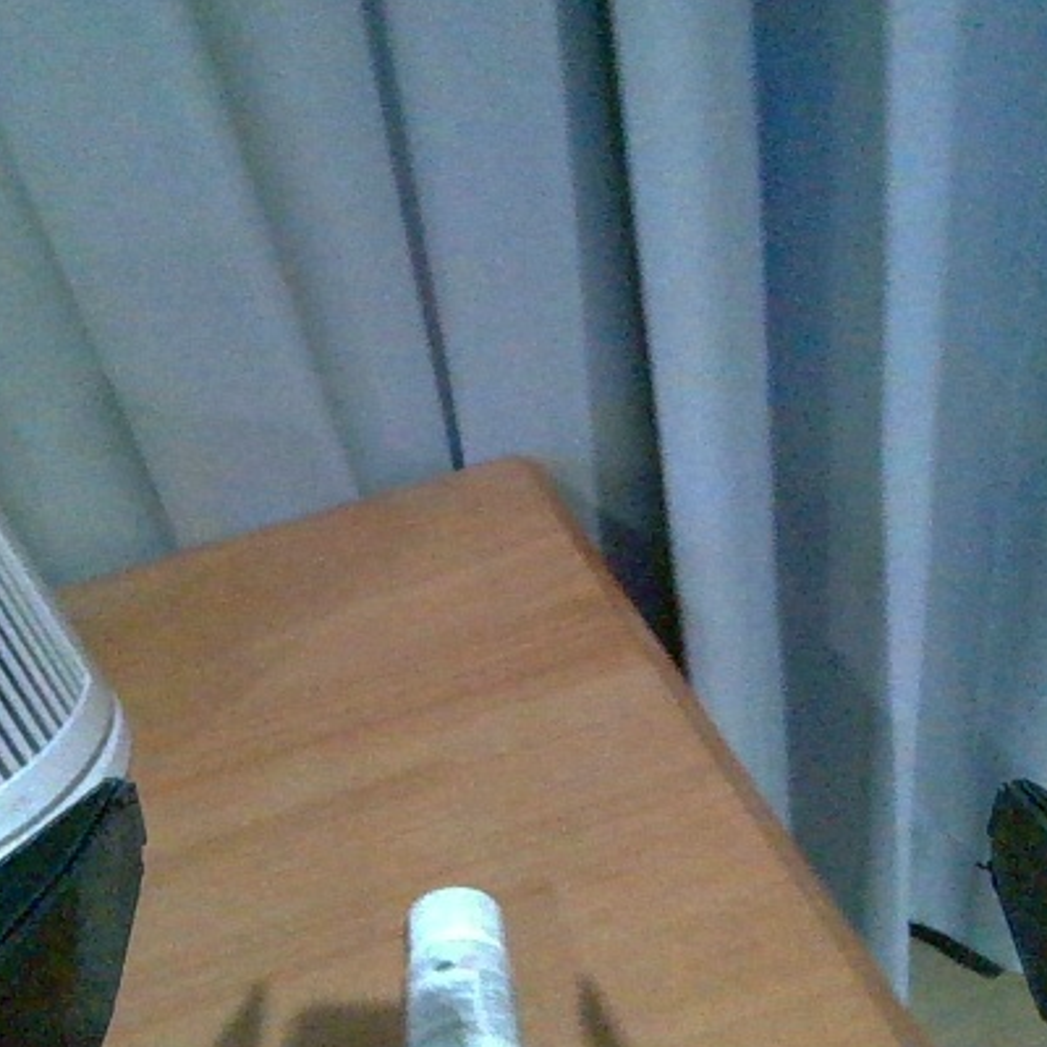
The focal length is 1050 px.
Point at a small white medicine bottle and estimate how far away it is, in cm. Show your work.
Location: (467, 1006)
Opposite edges: (407, 1010), (517, 1007)
Apparent size = sqrt((517 - 407)^2 + (1010 - 1007)^2) = 110 px
Actual size: about 2.8 cm
Distance = focal length * actual size / apparent size = 1050 * 2.8 / 110 = 26.7 cm
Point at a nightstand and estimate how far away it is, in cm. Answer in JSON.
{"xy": [425, 705], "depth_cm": 40.2}
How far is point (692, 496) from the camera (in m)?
0.50
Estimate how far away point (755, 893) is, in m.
0.30
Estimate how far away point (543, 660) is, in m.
0.41
